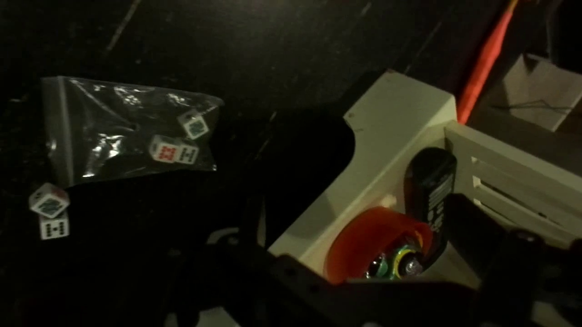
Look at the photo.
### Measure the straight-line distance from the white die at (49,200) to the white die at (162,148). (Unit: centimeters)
8.4

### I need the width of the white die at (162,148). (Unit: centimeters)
2.2

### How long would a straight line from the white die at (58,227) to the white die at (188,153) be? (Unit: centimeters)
10.9

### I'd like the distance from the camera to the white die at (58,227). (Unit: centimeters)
25.3

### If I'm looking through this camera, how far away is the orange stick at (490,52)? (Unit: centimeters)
46.3

